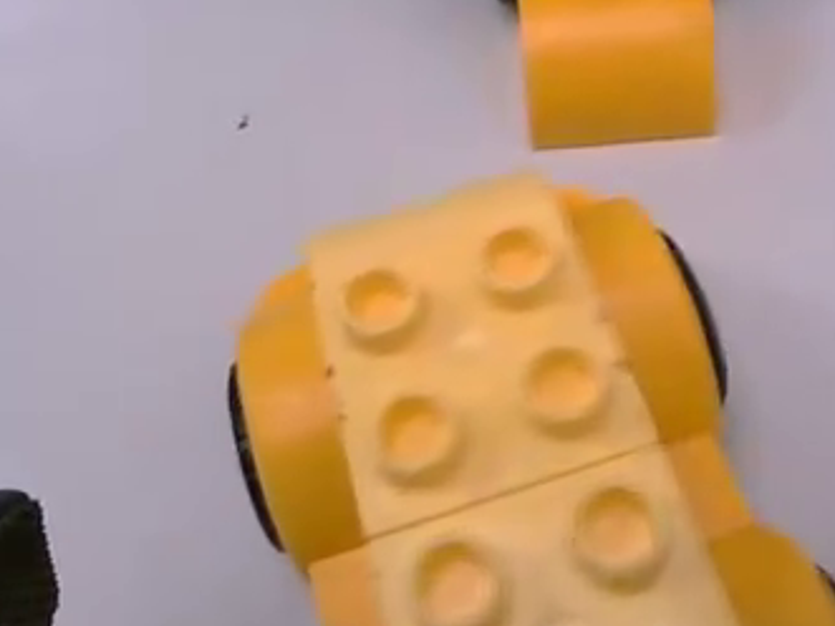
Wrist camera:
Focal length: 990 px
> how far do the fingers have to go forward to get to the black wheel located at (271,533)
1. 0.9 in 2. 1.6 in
1. 0.9 in
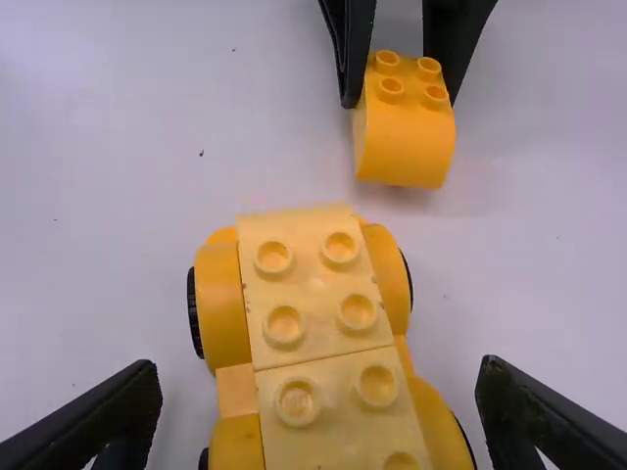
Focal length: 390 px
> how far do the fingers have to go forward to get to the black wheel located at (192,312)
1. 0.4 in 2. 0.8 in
1. 0.4 in
